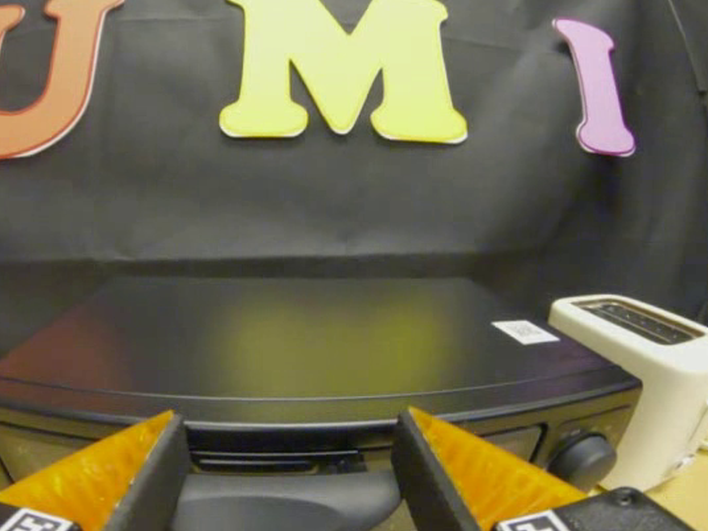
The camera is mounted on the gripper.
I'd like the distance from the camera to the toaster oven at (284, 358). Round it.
8 inches
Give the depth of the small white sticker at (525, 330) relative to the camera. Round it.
9 inches
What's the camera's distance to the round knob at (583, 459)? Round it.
6 inches
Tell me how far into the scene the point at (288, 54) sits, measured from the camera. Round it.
19 inches
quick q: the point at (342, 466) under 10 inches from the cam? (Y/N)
Y
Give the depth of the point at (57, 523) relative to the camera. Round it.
2 inches
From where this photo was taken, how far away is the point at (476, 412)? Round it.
6 inches
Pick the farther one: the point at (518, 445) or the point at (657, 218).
the point at (657, 218)
